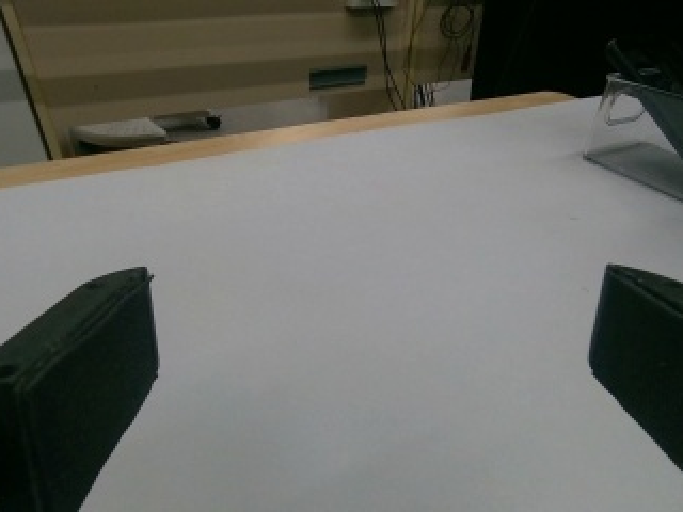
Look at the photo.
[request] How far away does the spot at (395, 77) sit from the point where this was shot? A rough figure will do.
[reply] That's 166 cm.
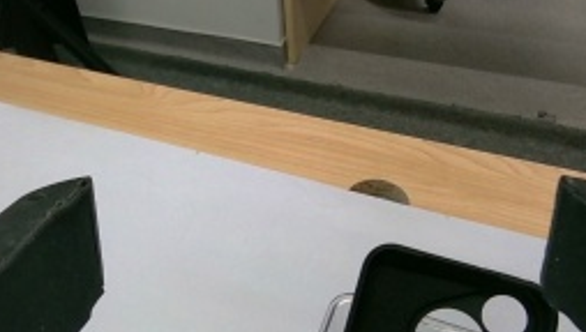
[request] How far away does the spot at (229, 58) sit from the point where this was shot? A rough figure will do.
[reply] That's 170 cm.
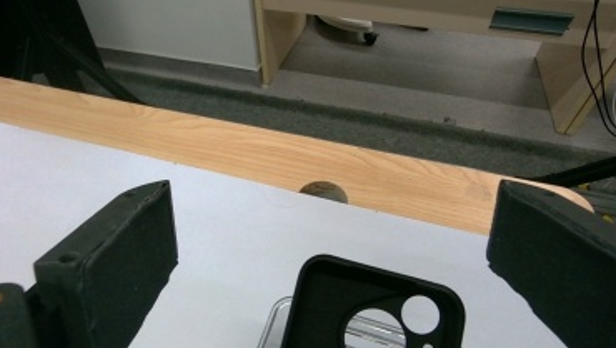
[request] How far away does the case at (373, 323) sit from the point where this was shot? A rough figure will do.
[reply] That's 18 cm.
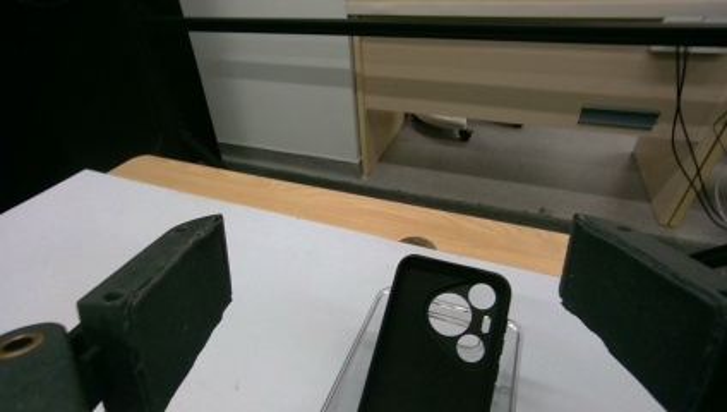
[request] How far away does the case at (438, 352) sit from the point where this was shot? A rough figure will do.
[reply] That's 25 cm.
